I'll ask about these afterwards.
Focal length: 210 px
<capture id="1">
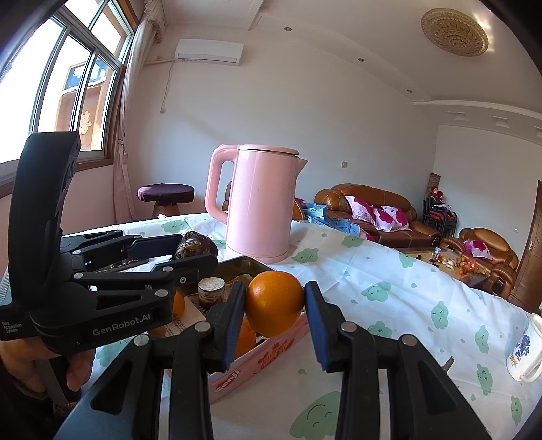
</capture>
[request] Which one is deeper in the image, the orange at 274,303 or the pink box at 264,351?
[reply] The pink box
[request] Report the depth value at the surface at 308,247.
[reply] 47 cm
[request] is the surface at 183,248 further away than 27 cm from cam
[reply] No
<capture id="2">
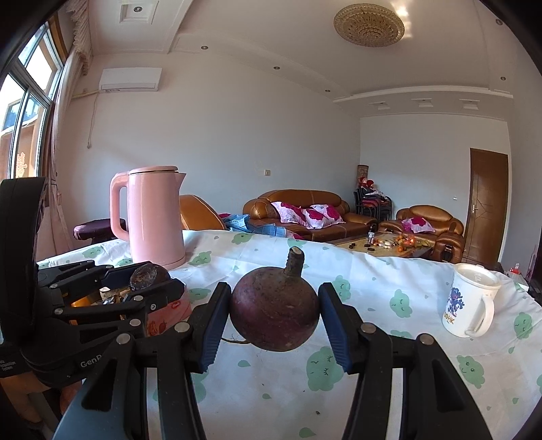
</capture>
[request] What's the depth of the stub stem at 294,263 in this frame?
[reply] 10 cm
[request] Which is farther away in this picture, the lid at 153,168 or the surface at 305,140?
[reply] The surface at 305,140
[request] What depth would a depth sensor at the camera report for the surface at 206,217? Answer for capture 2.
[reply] 137 cm
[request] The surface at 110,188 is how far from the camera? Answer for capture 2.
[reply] 37 cm
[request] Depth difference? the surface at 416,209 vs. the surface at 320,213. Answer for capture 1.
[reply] 211 cm
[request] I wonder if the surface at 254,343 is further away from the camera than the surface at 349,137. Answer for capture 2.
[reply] No
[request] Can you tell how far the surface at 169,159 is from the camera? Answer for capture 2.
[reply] 218 cm
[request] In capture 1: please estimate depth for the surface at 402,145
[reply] 297 cm
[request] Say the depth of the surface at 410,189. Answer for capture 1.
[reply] 334 cm
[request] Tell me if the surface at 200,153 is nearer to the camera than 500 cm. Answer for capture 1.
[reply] Yes
